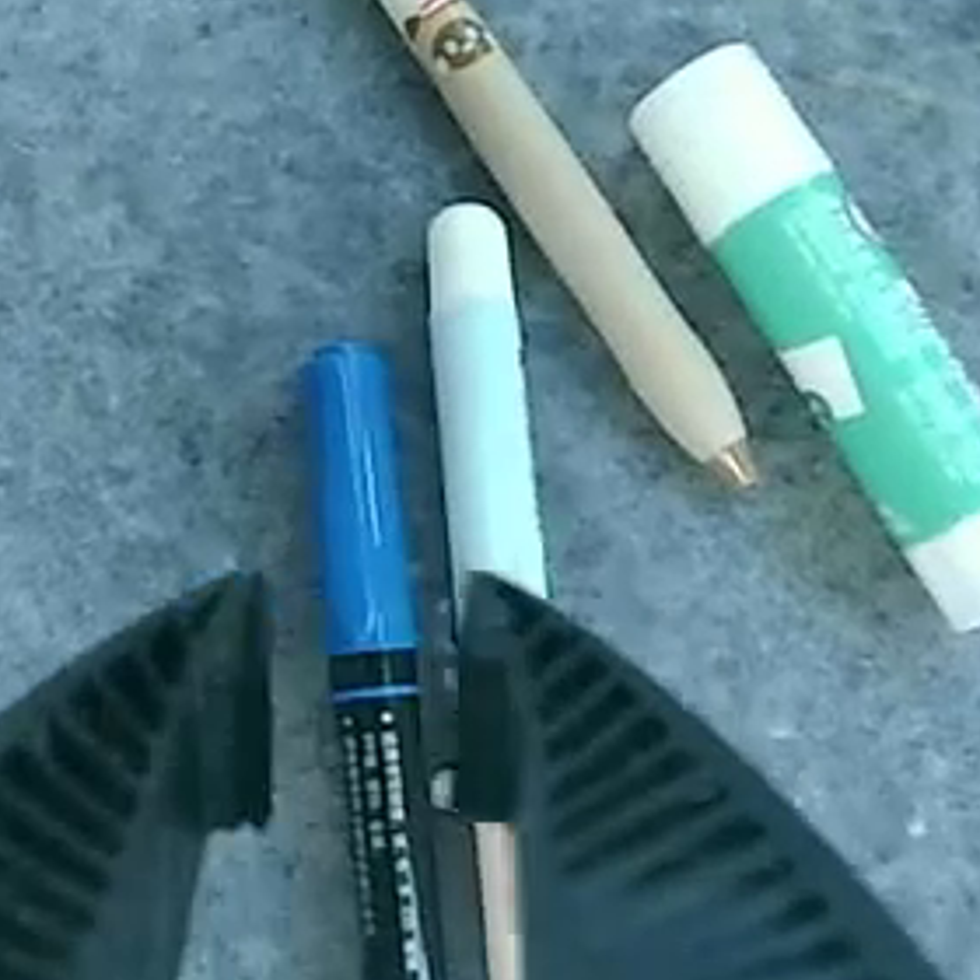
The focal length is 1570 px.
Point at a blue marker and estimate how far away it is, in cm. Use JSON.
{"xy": [355, 498], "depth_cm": 20.2}
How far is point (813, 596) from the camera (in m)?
0.21
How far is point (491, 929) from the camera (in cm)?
19.0
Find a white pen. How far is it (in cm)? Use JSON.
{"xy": [484, 376], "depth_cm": 20.6}
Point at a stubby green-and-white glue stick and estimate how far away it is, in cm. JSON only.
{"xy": [859, 341], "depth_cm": 19.9}
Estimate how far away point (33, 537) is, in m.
0.21
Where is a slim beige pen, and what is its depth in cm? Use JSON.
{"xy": [467, 71], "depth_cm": 21.7}
